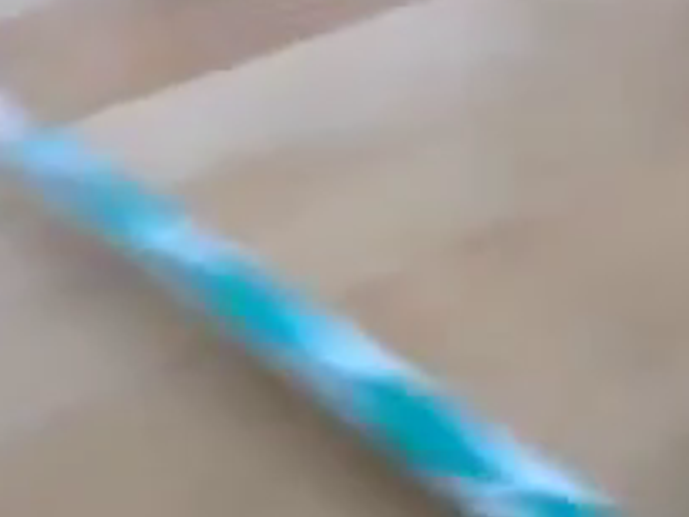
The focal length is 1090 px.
**Question:** Measure how much further back pixel <68, 65> is relative to pixel <667, 317>. (in m) Number only.
**Answer:** 0.026

**Question:** Less than 0.4 metres from the camera: is that where pixel <603, 256> is? (Y/N)
**Answer:** Y

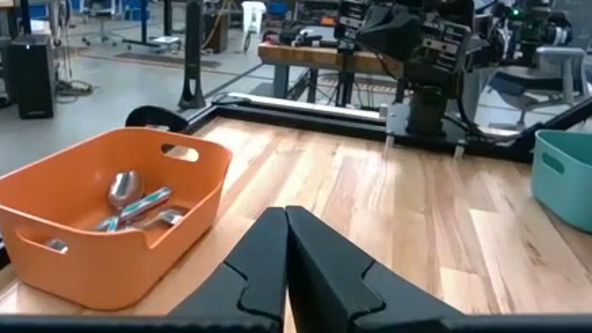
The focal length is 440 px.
**Question:** Measure how much further back pixel <588, 206> is relative to pixel <106, 215>. (in m) Number only.
**Answer:** 0.074

**Question:** Less than 3 metres from the camera: is that where pixel <163, 99> is? (Y/N)
**Answer:** N

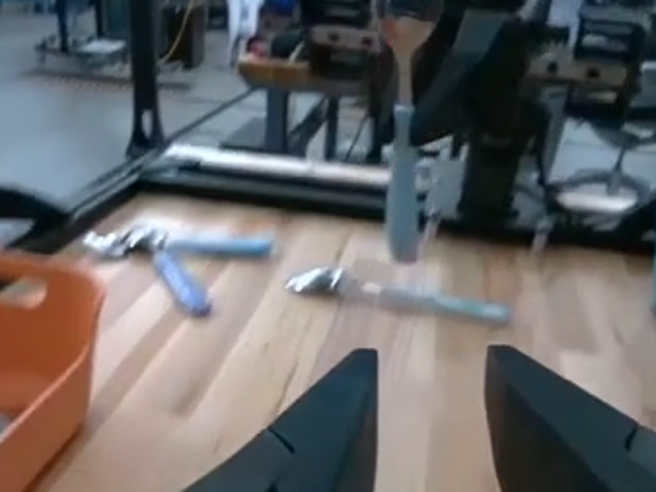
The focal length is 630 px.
**Question:** Measure how much further back pixel <146, 41> is relative to pixel <69, 275>. (in m) Number only.
**Answer:** 3.058

**Question:** Less than 0.1 metres from the camera: is that where pixel <538, 26> is? (Y/N)
**Answer:** N

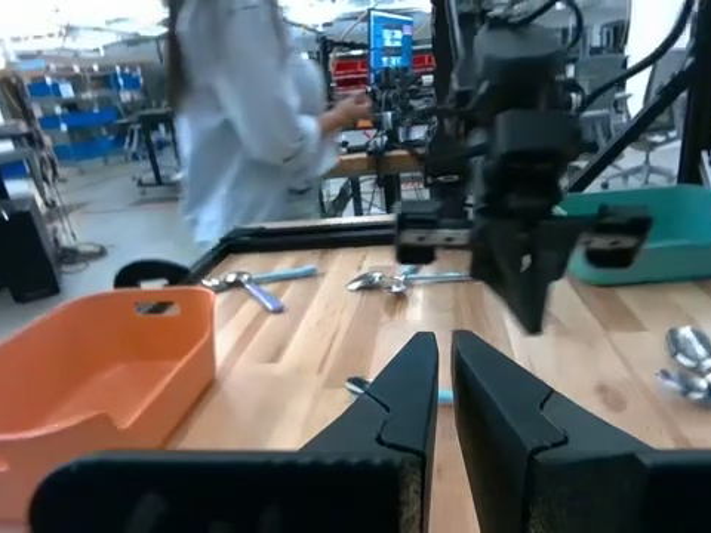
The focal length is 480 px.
**Question:** Measure how much further back pixel <569, 293> is relative to pixel <597, 225>. (in m) Number only.
**Answer:** 0.193

**Question:** Less than 1 metre from the camera: is that where pixel <162, 311> is? (Y/N)
**Answer:** Y

